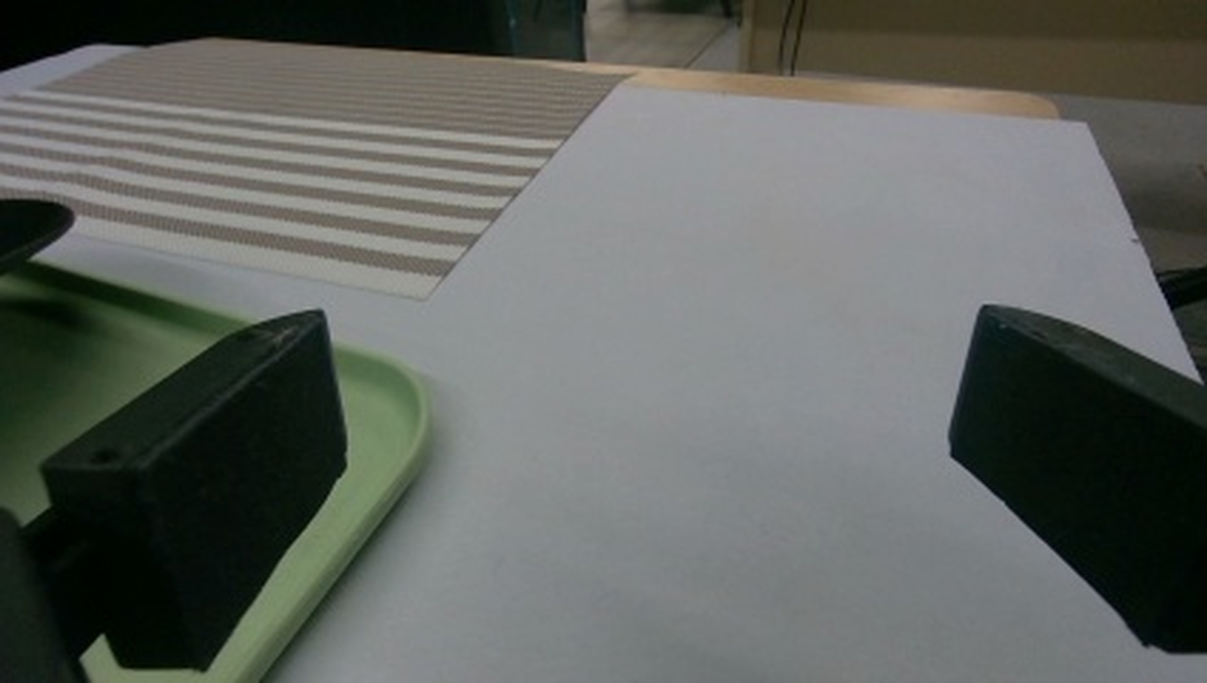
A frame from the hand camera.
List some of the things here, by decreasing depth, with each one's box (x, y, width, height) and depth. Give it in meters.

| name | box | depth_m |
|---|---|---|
| striped placemat | [0, 40, 623, 259] | 0.343 |
| green tray | [0, 265, 430, 418] | 0.231 |

